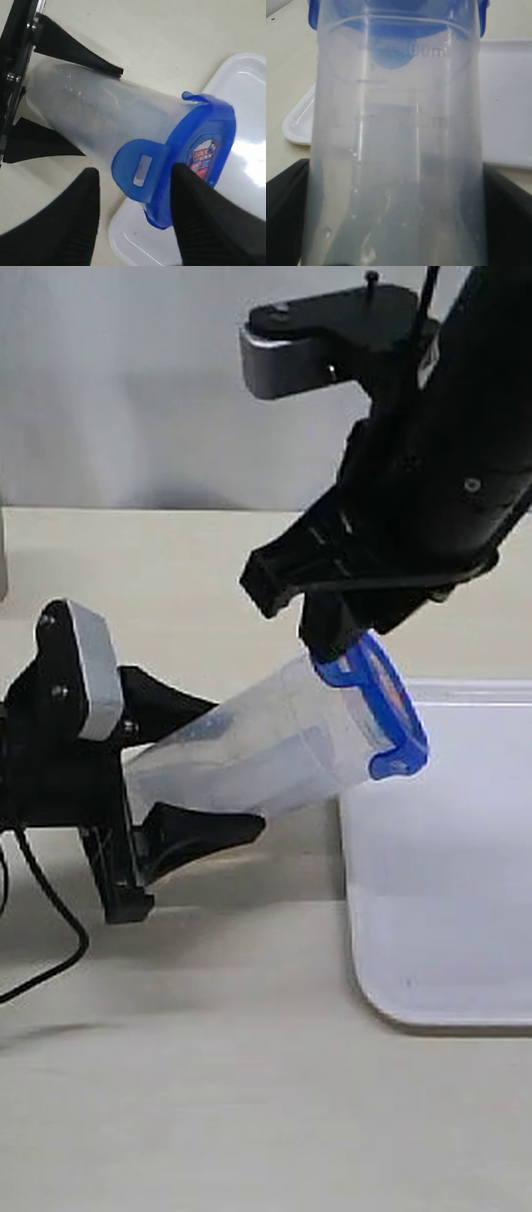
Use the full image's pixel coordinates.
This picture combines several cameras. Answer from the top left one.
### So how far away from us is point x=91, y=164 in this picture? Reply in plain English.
That's 30 centimeters.

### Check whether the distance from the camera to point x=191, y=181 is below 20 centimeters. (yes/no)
yes

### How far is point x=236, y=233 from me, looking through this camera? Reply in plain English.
The camera is 7 centimeters from point x=236, y=233.

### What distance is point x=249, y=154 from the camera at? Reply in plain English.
It's roughly 29 centimeters from the lens.

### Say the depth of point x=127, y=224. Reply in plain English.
The camera is 30 centimeters from point x=127, y=224.

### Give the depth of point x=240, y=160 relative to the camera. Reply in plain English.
Approximately 29 centimeters.

